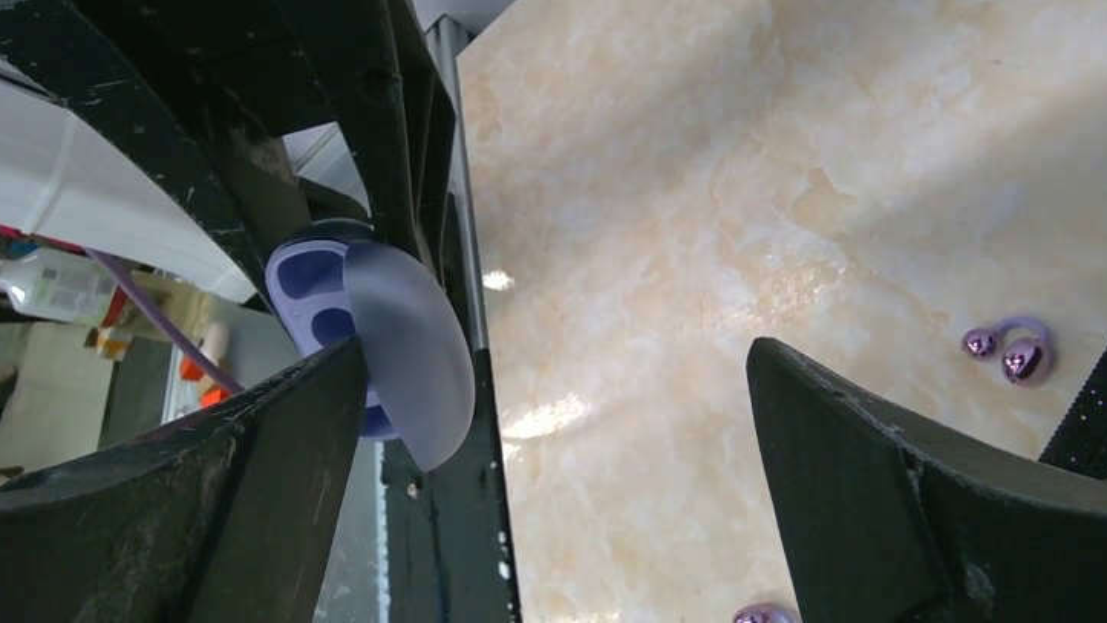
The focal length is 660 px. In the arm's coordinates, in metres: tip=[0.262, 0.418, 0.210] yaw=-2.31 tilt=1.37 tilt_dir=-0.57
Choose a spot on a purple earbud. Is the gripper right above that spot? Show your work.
Purple earbud: at (1028, 354)
Spot straight below the gripper: (851, 454)
Offset right in the image ≈ 0.075 m
Offset up in the image ≈ 0.026 m
Image right, in the arm's axes = (cos(yaw), sin(yaw)) = (cos(-2.31), sin(-2.31)) = (-0.674, -0.739)
Image up, in the arm's axes = (-sin(yaw), cos(yaw)) = (0.739, -0.674)
Move = offset right * image right + offset up * image up = 0.075 * (-0.674, -0.739) + 0.026 * (0.739, -0.674) = (-0.031, -0.073) m
Target = tip + move = (0.262, 0.418) + (-0.031, -0.073) = (0.231, 0.345) m
Length of the move = sqrt((-0.031)^2 + (-0.073)^2) = 0.079 m
Lined up (within 0.02 m)? 0.079 >= 0.02, so no
